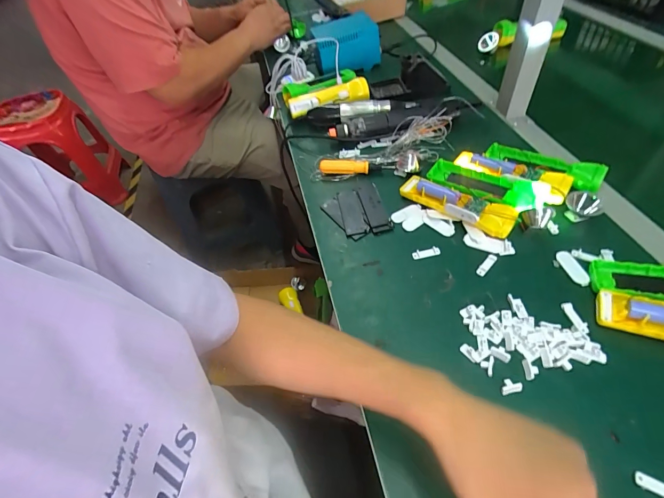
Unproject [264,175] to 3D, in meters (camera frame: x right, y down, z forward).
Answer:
(-0.197, -0.217, 1.011)

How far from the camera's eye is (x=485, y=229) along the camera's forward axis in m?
0.47

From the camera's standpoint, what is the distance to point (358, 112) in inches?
26.85

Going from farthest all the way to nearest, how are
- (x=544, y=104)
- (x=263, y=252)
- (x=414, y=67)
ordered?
(x=263, y=252), (x=544, y=104), (x=414, y=67)

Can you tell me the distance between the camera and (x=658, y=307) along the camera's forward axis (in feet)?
1.18

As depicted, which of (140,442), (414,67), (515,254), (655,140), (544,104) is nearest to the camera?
(140,442)

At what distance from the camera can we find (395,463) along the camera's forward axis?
320mm

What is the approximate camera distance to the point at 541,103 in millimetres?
1218

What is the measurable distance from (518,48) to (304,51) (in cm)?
49.9

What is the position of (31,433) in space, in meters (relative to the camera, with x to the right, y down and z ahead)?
(-0.136, 0.084, 0.157)

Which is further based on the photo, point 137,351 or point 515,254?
point 515,254

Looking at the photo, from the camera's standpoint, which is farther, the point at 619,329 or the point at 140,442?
the point at 619,329

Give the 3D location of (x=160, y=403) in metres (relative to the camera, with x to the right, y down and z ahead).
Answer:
(-0.110, 0.100, 0.222)

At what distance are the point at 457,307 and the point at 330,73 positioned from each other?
0.62 meters

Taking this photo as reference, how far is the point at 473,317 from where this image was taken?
39.7 centimetres

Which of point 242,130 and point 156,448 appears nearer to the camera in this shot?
point 156,448

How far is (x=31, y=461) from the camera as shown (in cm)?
15.5

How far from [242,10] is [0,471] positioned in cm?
118.9

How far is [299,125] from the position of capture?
0.70 m

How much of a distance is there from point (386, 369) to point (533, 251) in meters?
0.31

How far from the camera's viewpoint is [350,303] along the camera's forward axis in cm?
42.8

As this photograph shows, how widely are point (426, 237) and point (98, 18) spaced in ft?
2.54

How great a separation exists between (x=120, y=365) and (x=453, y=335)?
0.33 metres
